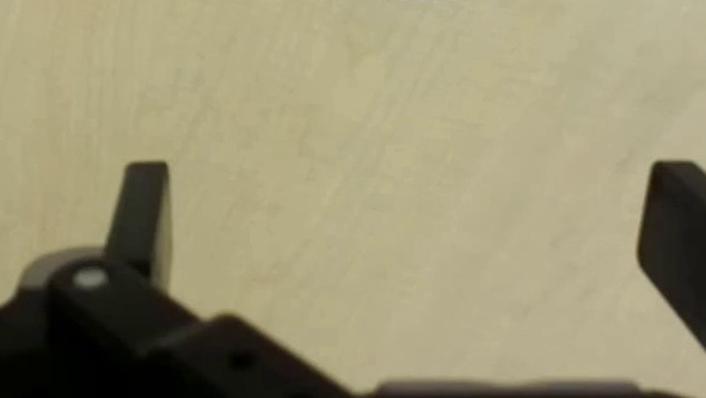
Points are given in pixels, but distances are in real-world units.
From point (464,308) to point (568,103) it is 18.9 cm.
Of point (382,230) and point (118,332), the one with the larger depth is point (382,230).
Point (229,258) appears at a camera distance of 66.8 cm.
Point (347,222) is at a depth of 64.0 cm.
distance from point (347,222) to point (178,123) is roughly 14.1 cm
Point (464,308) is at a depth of 68.2 cm.
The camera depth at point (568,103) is 57.0 cm.
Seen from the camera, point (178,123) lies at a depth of 59.4 cm.
